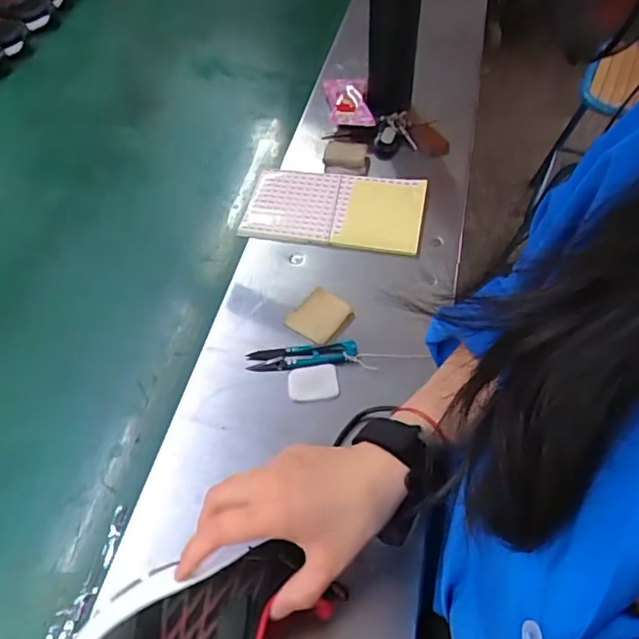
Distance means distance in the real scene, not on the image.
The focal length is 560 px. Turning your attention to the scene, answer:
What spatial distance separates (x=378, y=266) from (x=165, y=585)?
1.257 feet

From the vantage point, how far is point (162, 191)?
0.724 meters

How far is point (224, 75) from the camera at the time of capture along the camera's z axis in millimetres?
943

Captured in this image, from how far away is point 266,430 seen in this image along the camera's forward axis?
50.8 centimetres

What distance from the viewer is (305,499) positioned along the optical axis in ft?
1.170

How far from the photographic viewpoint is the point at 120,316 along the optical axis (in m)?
0.609

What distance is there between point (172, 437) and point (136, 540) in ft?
0.300

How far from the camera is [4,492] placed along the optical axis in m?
0.505

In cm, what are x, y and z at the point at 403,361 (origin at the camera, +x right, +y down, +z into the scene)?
(8.1, 4.1, 53.8)

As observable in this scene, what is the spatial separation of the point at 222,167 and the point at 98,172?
173 mm

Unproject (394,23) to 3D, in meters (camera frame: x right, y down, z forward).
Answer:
(0.095, -0.375, 0.702)

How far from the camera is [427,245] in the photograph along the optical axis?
2.085ft

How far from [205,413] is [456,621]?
27.3 cm

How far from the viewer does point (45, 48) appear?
1.014 metres

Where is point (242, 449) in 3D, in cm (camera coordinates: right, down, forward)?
(-6.9, 11.7, 50.0)

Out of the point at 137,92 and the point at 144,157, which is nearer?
the point at 144,157

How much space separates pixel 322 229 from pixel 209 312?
0.529 feet

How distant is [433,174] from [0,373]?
545 mm

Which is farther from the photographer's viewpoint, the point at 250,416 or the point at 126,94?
the point at 126,94

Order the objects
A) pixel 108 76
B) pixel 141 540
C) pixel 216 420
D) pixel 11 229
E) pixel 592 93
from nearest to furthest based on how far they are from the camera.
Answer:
1. pixel 141 540
2. pixel 216 420
3. pixel 11 229
4. pixel 108 76
5. pixel 592 93

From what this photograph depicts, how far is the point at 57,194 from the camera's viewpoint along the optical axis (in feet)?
2.475

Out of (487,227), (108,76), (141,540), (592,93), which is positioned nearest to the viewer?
(141,540)

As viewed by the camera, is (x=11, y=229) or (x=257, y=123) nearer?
(x=11, y=229)
